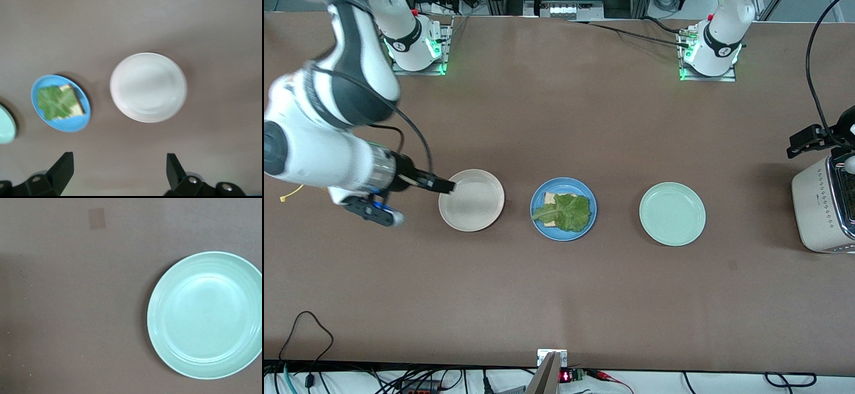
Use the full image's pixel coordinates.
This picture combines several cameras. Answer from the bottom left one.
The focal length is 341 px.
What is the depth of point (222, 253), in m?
0.505
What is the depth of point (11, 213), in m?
0.502
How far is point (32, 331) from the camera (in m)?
0.534
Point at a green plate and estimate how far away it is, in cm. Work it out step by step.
Position in the image: (209, 316)
Edge pixels: (210, 251), (210, 379)
Span in the image = 379 - 251 = 128 px
Physical span ~ 20.1 cm
Depth = focal length * physical span / span in the image = 341 * 20.1 / 128 = 53.5 cm
